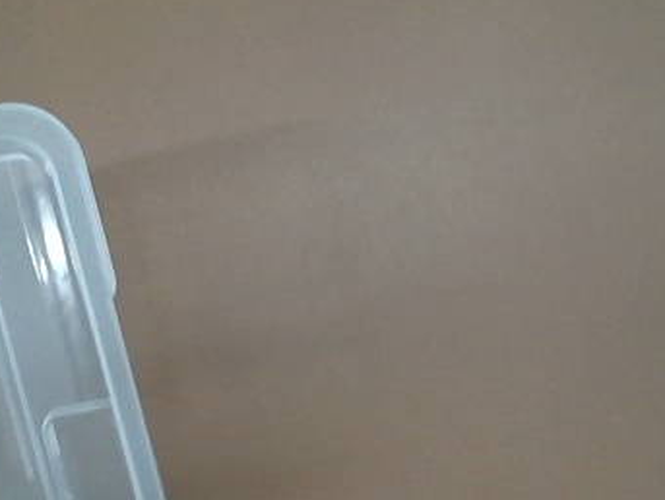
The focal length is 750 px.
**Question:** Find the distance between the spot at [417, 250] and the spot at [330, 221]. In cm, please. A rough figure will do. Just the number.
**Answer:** 7

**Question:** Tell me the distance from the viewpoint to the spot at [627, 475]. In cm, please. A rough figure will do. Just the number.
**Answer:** 57

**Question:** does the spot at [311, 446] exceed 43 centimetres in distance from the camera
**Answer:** Yes.

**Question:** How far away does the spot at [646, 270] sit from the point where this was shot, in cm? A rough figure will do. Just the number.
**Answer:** 57

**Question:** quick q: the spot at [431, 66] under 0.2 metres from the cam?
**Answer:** No.

